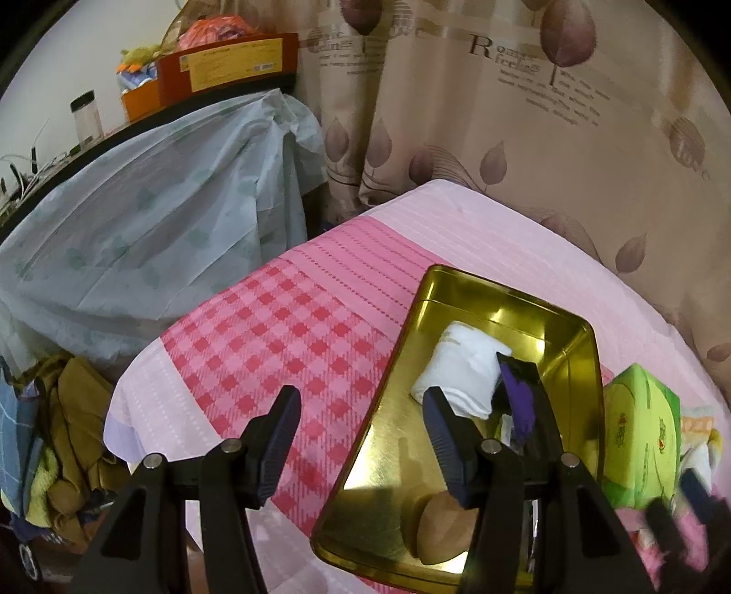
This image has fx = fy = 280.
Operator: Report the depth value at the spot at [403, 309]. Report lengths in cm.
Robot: 26.7
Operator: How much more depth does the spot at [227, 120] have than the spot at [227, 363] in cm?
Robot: 24.6
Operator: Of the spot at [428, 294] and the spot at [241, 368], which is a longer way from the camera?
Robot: spot at [428, 294]
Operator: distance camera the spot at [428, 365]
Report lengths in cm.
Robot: 20.3
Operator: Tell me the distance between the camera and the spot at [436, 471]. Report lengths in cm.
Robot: 17.3
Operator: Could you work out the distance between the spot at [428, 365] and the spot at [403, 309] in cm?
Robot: 7.8
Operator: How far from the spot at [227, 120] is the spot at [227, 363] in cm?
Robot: 57.1
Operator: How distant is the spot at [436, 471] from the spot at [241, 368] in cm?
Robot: 17.5
